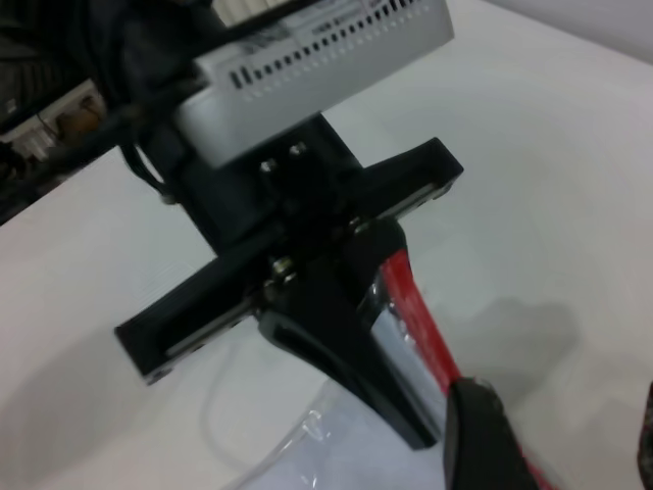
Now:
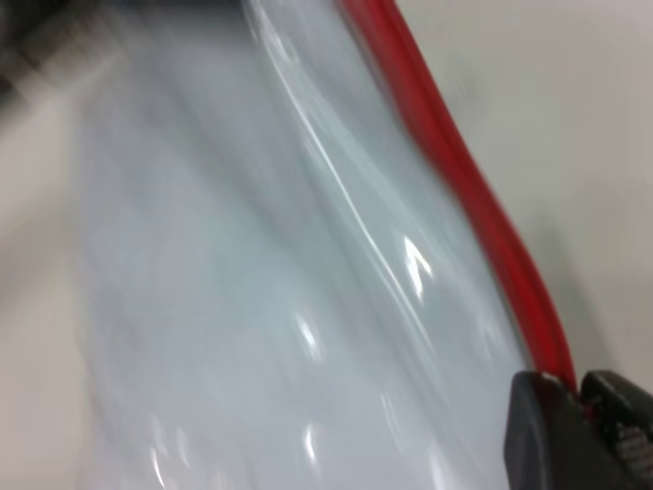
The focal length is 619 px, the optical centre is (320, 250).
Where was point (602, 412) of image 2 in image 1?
on the gripper
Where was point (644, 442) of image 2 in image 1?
on the gripper
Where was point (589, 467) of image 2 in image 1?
on the gripper
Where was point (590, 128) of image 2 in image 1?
out of view
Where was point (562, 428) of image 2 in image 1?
on the gripper
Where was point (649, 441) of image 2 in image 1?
on the gripper
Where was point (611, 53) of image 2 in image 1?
out of view
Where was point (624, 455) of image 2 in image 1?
on the gripper
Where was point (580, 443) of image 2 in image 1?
on the gripper
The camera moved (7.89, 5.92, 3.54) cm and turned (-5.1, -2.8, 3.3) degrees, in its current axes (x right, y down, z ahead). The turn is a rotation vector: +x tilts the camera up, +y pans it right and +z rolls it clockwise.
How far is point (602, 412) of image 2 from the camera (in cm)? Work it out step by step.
Match in image 1: it moves with the camera, so can't triangulate
Estimated depth ≈ 10.5 cm
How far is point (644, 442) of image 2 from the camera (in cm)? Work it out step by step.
Match in image 1: it moves with the camera, so can't triangulate
Estimated depth ≈ 9.5 cm
